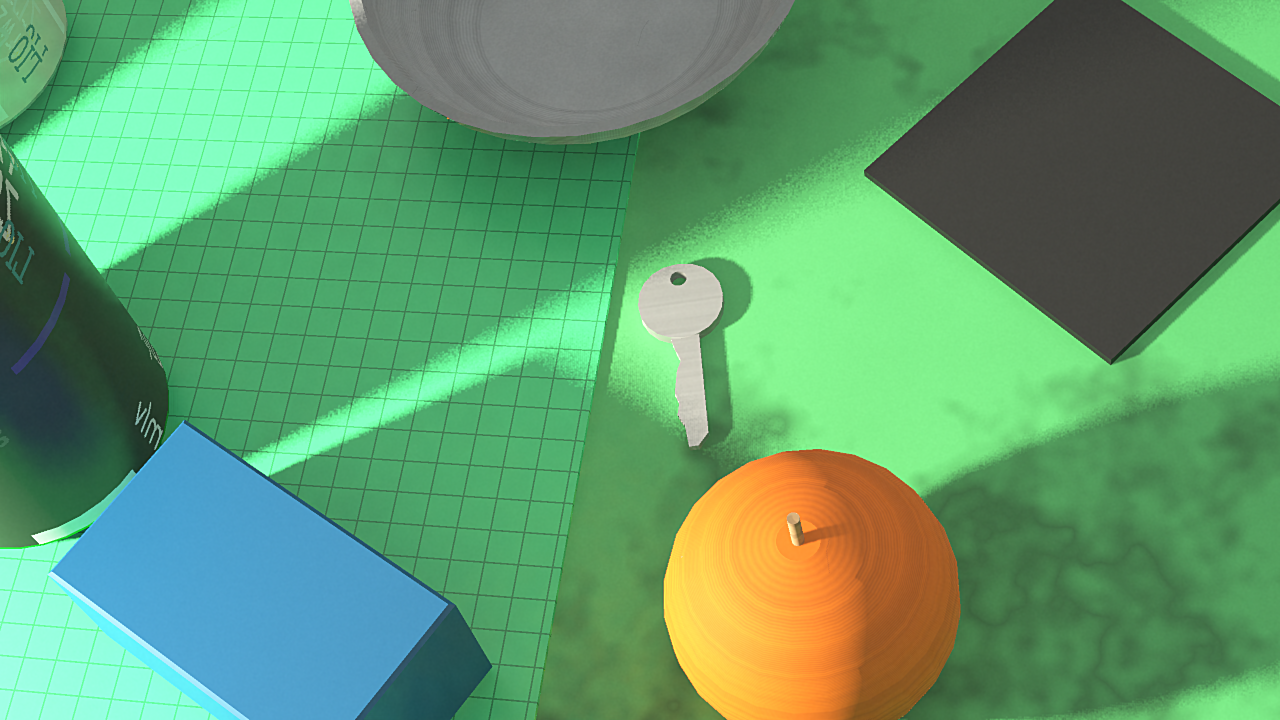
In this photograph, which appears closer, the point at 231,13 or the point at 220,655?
the point at 220,655

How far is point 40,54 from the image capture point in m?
0.57

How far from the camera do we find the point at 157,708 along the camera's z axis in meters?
0.49

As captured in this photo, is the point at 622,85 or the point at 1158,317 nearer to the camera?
the point at 1158,317

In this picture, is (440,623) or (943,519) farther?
(943,519)

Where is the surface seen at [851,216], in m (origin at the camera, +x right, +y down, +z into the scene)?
(0.051, -0.035, 0.527)

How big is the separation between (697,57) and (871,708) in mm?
191

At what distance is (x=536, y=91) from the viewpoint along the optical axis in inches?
21.78

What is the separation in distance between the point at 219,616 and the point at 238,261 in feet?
0.39

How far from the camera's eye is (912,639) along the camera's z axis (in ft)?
1.40

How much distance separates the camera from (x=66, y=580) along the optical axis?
468 mm

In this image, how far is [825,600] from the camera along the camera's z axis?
421 mm

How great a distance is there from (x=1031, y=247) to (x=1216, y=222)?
4.3cm

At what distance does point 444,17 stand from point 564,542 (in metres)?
0.15

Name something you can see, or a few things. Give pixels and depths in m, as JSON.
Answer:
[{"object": "block", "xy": [264, 598], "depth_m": 0.458}]

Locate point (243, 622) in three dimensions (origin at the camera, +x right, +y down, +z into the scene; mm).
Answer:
(-83, 55, 456)

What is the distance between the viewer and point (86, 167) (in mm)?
570

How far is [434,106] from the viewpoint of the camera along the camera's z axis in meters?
0.52
